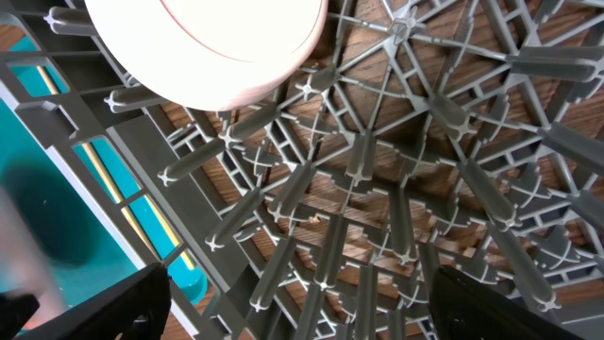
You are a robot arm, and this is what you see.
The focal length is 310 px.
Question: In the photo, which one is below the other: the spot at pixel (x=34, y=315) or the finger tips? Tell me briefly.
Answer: In the photo, the spot at pixel (x=34, y=315) is below the finger tips.

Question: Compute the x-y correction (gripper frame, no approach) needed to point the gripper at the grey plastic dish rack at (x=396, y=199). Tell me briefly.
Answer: You'd move 7.0 centimeters right and 4.2 centimeters down.

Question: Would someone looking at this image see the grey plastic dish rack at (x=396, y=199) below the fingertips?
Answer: No.

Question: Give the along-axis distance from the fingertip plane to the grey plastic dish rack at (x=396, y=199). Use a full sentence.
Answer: The remaining forward travel before the fingers are even with the grey plastic dish rack at (x=396, y=199) is 12.2 centimeters.

